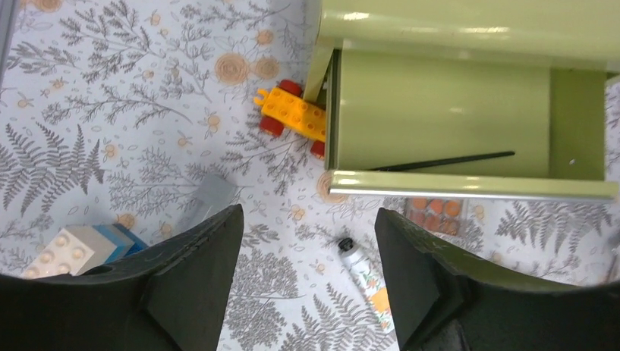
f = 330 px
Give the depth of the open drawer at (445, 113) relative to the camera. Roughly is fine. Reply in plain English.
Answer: The camera sees the open drawer at (445, 113) at a depth of 0.32m.
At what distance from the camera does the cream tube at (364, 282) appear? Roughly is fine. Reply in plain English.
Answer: The picture puts the cream tube at (364, 282) at a depth of 0.35m.
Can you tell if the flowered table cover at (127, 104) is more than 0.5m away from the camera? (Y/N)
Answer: N
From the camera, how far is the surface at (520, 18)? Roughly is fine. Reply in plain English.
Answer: In camera coordinates, the surface at (520, 18) has a depth of 0.22m.
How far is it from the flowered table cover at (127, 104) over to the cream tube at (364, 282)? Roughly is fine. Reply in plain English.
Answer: As the crow flies, the flowered table cover at (127, 104) to the cream tube at (364, 282) is 0.33m.
